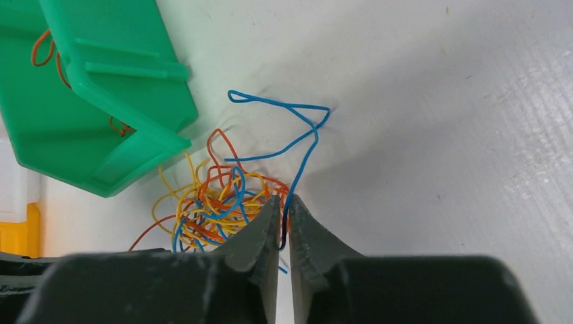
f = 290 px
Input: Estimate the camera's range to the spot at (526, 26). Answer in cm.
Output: 11.6 cm or so.
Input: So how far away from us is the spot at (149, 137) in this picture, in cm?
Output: The depth is 18.1 cm.
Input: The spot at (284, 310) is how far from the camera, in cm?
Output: Looks like 20.9 cm.
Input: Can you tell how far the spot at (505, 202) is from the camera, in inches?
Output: It's 5.1 in away.
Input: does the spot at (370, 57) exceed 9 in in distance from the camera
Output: nope
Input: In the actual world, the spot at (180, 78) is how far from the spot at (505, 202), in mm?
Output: ~207 mm
